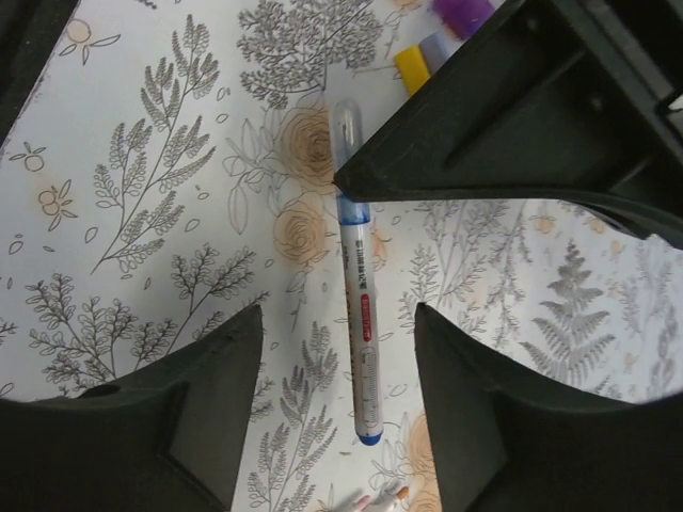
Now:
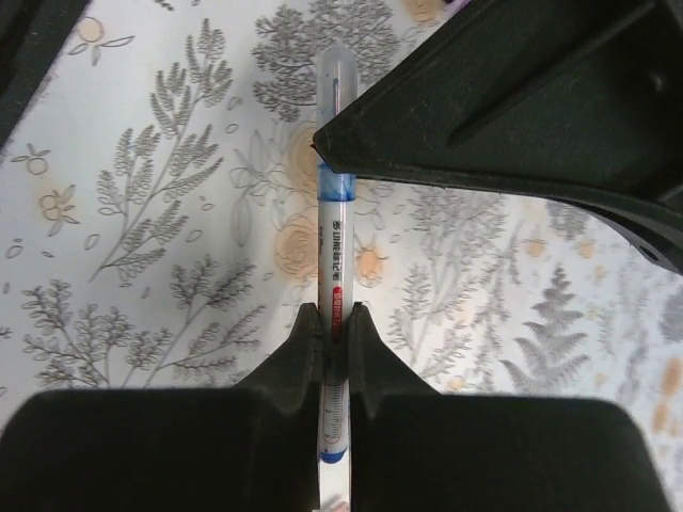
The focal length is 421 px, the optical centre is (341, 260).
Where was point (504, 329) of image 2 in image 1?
[520, 309]
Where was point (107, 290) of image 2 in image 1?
[108, 282]
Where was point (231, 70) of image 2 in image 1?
[217, 62]
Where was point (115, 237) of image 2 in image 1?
[114, 229]
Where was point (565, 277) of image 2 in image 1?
[578, 254]
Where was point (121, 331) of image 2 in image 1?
[124, 323]
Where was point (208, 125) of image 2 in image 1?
[198, 116]
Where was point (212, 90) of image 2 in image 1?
[200, 82]
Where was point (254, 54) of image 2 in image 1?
[239, 46]
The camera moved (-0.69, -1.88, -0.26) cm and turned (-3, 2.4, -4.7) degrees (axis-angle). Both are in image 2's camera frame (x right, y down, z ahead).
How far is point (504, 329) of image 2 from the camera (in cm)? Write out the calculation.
Same point in image 1: (520, 309)
Lens distortion: small
Corrected for the turn = (520, 309) rotated by (3, -2.4, 4.7) degrees = (495, 300)
Parallax in y = 300 - 329 = -29 px
Pixels from centre = 300 - 260 = 40 px
Depth = (focal length · move down - pixels from centre · move ahead) / parallax = (421 · (-1.88) - 40 · (-0.26)) / (-29) = (-791.48 - (-10.4)) / (-29) = -781.08 / (-29) = 26.9 cm
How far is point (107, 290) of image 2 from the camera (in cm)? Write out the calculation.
Same point in image 1: (108, 282)
Lens distortion: small
Corrected for the turn = (108, 282) rotated by (3, -2.4, 4.7) degrees = (84, 240)
Parallax in y = 240 - 290 = -50 px
Pixels from centre = 240 - 260 = -20 px
Depth = (focal length · move down - pixels from centre · move ahead) / parallax = (421 · (-1.88) - (-20) · (-0.26)) / (-50) = (-791.48 - 5.2) / (-50) = -796.68 / (-50) = 15.9 cm
